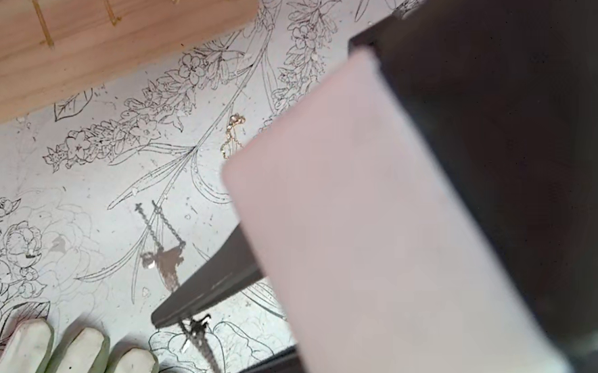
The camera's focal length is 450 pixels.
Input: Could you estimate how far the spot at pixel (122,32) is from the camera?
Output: 33.4 cm
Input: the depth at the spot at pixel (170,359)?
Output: 35.6 cm
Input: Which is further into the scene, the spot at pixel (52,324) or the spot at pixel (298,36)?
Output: The spot at pixel (298,36)
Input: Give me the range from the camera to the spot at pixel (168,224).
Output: 35.6 cm
